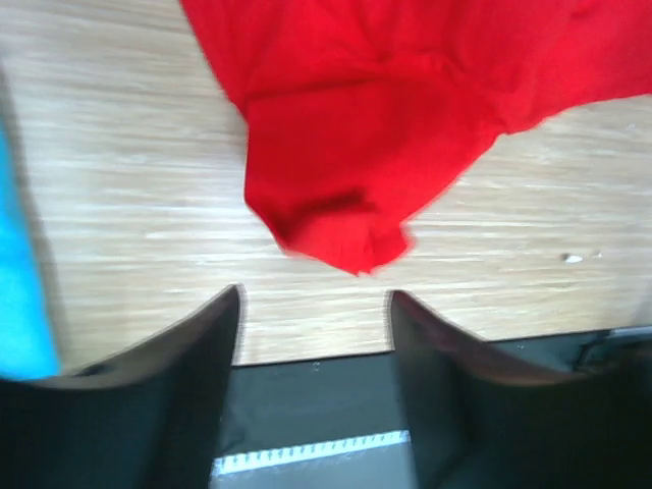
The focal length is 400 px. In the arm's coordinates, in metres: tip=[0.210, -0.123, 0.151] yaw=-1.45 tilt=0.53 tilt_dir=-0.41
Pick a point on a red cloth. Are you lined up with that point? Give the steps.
Red cloth: at (370, 101)
Where the gripper would land: (263, 197)
Gap right in the picture: about 0.071 m
Gap up in the picture: about 0.058 m
Picture right, in the arm's axes = (cos(yaw), sin(yaw)) = (cos(-1.45), sin(-1.45)) = (0.121, -0.993)
Picture up, in the arm's axes = (-sin(yaw), cos(yaw)) = (0.993, 0.121)
Move = gap right * picture right + gap up * picture up = 0.071 * (0.121, -0.993) + 0.058 * (0.993, 0.121) = (0.066, -0.063) m
Target = tip + move = (0.210, -0.123) + (0.066, -0.063) = (0.276, -0.186) m
Distance to move = sqrt(0.066^2 + (-0.063)^2) = 0.091 m
Lined up (within 0.02 m)? 0.091 >= 0.02, so no
